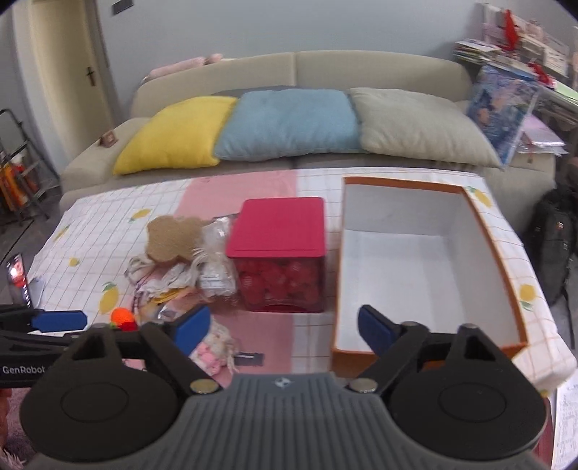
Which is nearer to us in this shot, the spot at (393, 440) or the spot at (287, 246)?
The spot at (393, 440), I think.
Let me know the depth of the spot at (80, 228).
Roughly 0.642 metres from the viewpoint.
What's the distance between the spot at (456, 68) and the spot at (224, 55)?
~1.310 metres
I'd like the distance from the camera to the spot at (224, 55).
Roughly 1.274 metres.
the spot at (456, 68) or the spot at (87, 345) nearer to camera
I'd say the spot at (87, 345).
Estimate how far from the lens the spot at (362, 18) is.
Depth: 1.052 metres.
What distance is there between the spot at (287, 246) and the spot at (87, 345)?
0.266 metres or so.
